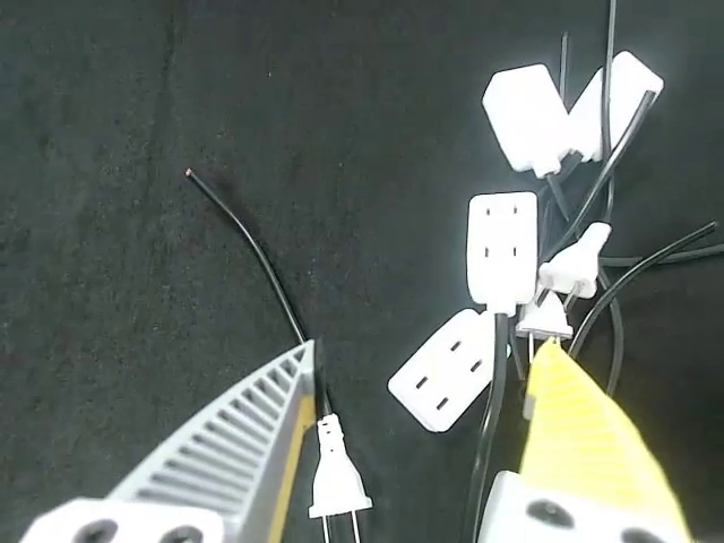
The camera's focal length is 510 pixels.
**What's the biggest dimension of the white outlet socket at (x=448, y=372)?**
51 mm

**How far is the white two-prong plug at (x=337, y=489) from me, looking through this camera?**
203 mm

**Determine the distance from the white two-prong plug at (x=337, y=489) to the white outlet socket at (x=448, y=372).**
64 mm

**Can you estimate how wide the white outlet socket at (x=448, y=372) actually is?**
30 mm

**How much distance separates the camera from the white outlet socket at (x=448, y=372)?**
213 mm

